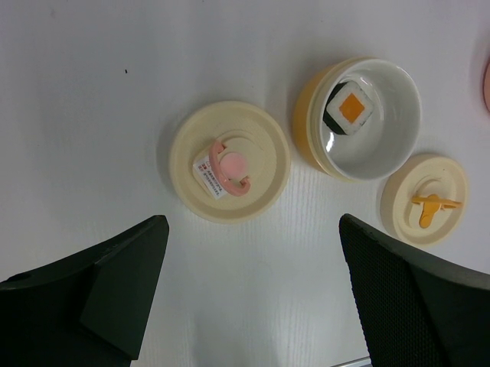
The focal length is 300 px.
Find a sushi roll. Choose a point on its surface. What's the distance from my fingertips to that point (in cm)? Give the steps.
Where the fingertips would meet: pixel (250, 222), depth ≈ 14.9 cm
Sushi roll: pixel (349, 107), depth ≈ 27.8 cm
Forward = object depth − fingertip depth = 27.8 − 14.9 = 12.9 cm
Right of the fingertips ≈ 9.3 cm
Down from the fingertips ≈ -9.1 cm
Straight-line distance = √(forward² + right² + down²) = √(12.9² + 9.3² + (-9.1)²) = 18.3 cm
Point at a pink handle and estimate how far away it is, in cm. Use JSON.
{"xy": [217, 148], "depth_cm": 26.5}
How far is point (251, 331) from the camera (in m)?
0.342
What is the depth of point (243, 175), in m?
0.281
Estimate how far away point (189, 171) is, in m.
0.268
